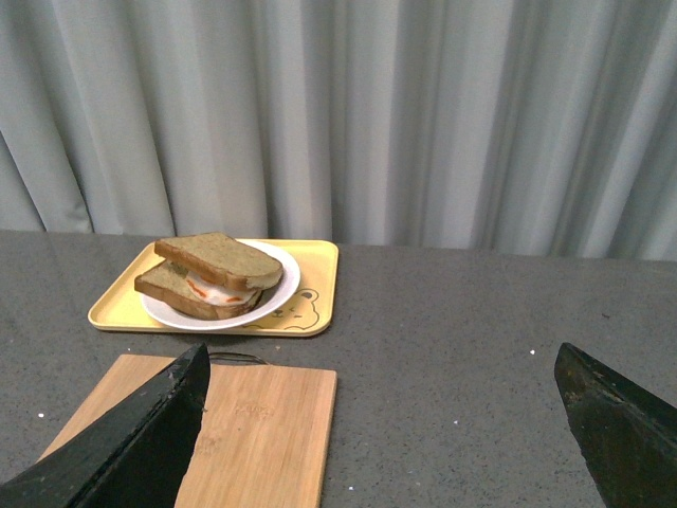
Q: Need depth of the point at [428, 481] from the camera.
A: Around 36 centimetres.
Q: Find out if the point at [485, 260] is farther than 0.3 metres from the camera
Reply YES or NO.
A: YES.
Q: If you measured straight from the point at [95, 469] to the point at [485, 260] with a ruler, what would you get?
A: Around 68 centimetres.
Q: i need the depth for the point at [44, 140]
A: Around 66 centimetres.
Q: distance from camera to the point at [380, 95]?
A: Around 61 centimetres.
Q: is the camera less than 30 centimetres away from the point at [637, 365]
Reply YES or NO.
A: NO.
